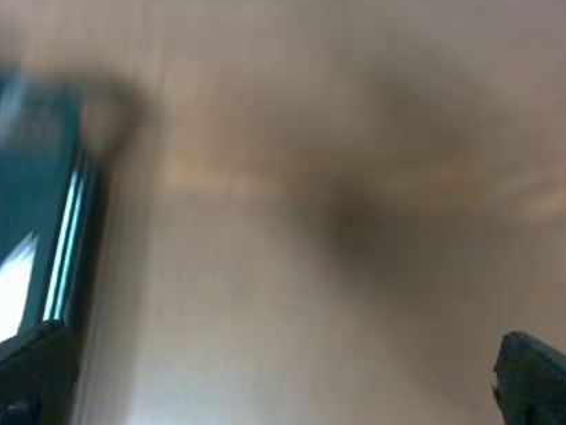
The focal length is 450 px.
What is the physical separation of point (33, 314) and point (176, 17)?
263 mm

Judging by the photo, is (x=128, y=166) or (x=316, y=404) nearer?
(x=316, y=404)

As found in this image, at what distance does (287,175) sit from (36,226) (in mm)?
184

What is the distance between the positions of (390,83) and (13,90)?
27.3cm

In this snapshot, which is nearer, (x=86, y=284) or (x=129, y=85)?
(x=86, y=284)

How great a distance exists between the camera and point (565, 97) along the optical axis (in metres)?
0.366

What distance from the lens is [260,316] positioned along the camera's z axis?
30.7cm

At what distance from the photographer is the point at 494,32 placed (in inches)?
15.19

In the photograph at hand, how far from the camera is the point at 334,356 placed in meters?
0.300

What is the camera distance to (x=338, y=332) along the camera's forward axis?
30.5cm

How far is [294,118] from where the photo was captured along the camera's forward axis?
355 mm

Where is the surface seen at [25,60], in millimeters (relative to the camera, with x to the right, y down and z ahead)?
(-215, -127, 367)

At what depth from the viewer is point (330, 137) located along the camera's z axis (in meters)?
0.350

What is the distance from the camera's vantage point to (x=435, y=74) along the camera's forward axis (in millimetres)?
371

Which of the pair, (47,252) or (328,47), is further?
(328,47)

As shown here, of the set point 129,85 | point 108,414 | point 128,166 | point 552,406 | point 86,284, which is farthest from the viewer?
point 129,85

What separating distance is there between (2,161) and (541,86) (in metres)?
0.433

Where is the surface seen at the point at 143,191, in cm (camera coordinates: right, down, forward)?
(-10.4, -1.6, 33.3)

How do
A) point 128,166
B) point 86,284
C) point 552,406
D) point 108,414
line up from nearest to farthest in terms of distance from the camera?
point 552,406 < point 108,414 < point 86,284 < point 128,166

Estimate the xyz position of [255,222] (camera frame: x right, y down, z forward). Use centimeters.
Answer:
(-2.0, 0.7, 32.7)

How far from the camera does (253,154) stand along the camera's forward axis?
0.344 m

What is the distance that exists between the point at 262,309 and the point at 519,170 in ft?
0.731

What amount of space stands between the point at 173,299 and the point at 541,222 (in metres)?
0.273
